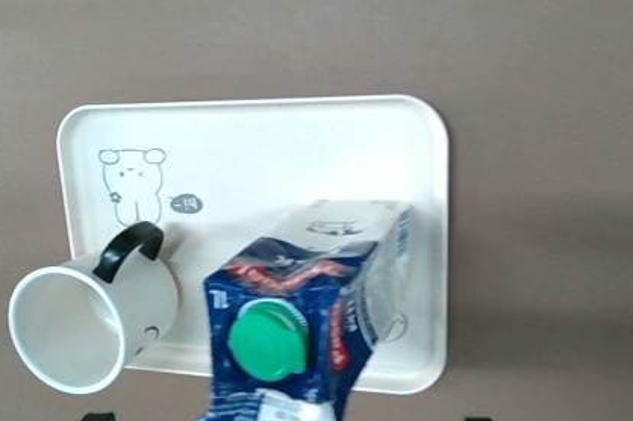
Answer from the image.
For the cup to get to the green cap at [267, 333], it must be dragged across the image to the right.
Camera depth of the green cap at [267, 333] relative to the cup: closer.
